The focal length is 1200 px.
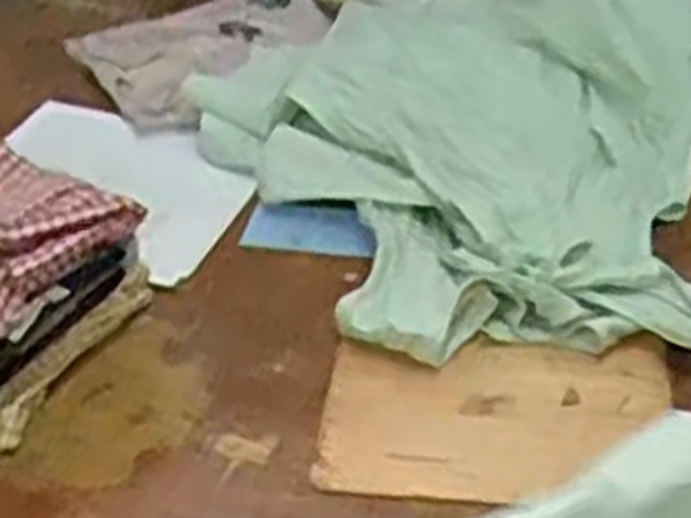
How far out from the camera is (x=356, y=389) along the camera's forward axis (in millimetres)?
989

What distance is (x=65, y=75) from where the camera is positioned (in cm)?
143.9

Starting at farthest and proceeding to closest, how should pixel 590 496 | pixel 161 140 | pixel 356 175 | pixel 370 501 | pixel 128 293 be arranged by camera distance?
pixel 161 140 > pixel 356 175 > pixel 128 293 > pixel 370 501 > pixel 590 496

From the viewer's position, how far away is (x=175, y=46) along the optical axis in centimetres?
147.3

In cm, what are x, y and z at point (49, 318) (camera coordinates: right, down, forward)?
(-23.5, 4.8, 97.1)

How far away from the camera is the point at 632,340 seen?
100.6 cm

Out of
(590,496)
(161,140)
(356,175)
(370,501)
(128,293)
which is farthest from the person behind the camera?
(161,140)

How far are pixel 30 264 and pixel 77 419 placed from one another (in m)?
0.133

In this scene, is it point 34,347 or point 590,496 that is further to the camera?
point 34,347

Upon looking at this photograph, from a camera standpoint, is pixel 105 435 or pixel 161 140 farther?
pixel 161 140

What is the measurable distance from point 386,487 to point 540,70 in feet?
1.840

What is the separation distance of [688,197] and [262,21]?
23.21 inches

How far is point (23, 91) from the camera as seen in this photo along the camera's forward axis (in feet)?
4.708

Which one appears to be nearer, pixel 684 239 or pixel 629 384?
pixel 629 384

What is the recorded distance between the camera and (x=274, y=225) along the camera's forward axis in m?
1.181

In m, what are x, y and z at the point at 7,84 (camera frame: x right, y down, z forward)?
(-0.391, -0.202, 1.437)

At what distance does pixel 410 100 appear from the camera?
3.959ft

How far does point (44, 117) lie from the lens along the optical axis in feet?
4.594

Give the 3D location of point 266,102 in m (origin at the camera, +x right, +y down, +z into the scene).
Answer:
(-0.081, -0.162, 1.254)

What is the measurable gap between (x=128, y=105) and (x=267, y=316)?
0.442m

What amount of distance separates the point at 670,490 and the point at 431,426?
1.042 feet

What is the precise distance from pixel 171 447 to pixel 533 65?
1.969 feet

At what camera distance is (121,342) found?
3.395 ft
